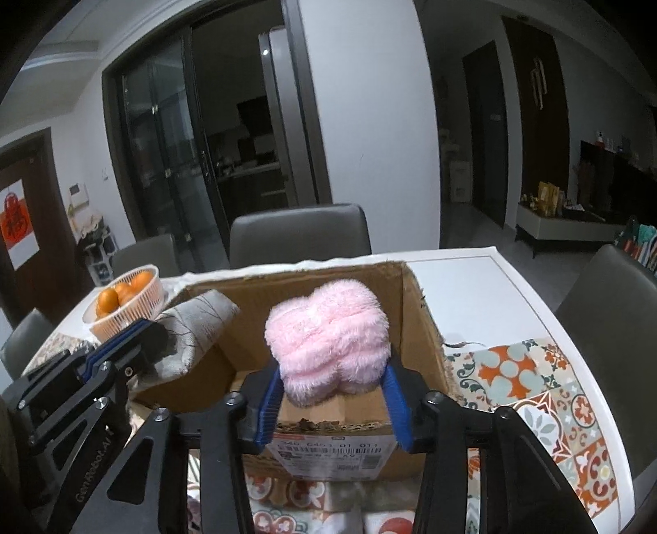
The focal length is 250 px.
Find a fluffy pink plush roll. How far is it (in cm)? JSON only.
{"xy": [329, 341], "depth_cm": 9.8}
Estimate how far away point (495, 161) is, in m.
2.133
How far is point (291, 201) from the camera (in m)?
1.555
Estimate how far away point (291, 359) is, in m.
0.095
